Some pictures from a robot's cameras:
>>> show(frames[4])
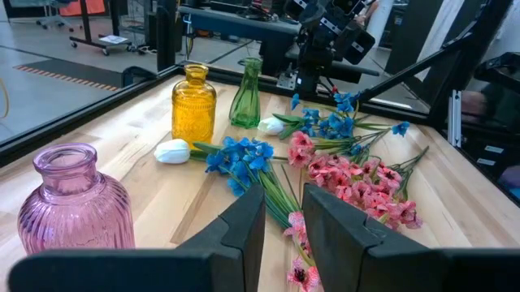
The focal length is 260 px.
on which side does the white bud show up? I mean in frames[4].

left

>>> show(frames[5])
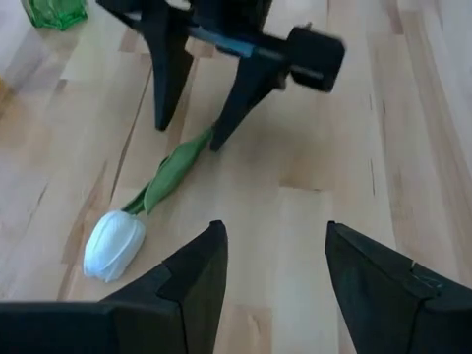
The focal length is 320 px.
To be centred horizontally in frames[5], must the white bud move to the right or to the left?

right

